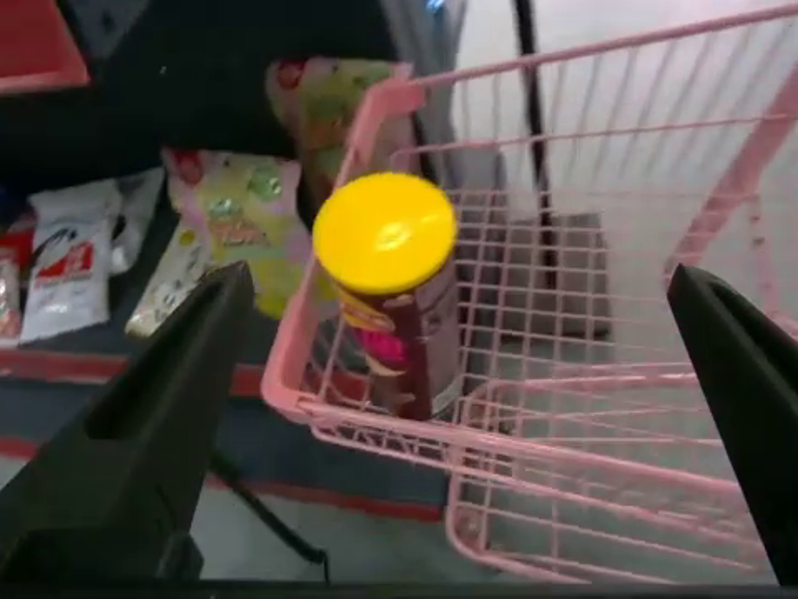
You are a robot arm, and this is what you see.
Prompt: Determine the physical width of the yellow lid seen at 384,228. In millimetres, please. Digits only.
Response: 71

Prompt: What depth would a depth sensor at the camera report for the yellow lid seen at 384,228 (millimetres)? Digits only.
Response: 275

